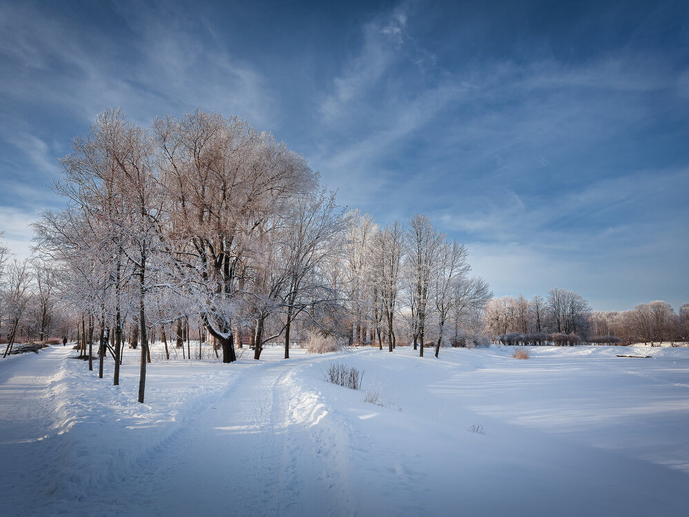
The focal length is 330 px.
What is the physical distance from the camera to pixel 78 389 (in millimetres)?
8163

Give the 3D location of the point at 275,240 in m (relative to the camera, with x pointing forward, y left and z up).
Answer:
(17.68, 3.81, 1.01)

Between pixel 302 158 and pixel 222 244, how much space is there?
251 inches

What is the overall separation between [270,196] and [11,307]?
74.6 feet

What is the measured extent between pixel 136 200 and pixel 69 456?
19.0 ft

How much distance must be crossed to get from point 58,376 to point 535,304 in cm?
7805

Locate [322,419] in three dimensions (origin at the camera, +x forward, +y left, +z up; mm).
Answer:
(5812, 417, -2881)

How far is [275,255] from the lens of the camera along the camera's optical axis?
17632mm

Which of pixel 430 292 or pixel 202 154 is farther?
pixel 430 292

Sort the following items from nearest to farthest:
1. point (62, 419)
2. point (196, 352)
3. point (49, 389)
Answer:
point (62, 419)
point (49, 389)
point (196, 352)

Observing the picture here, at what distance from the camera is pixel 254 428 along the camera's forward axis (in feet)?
18.6

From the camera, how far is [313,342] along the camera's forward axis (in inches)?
1055

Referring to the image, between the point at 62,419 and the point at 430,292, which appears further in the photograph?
the point at 430,292

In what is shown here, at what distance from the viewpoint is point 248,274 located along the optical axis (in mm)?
17971

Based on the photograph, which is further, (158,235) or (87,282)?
(87,282)

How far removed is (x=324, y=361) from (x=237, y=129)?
12620 millimetres

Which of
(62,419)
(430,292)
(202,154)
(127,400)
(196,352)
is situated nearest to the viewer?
(62,419)

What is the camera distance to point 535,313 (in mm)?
72088

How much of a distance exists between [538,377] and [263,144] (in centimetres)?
1877

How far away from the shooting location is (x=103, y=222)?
828cm

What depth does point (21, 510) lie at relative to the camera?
3.07 meters

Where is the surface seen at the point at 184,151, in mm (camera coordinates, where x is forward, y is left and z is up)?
(15827, 7965, 5294)

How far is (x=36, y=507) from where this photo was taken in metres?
3.11
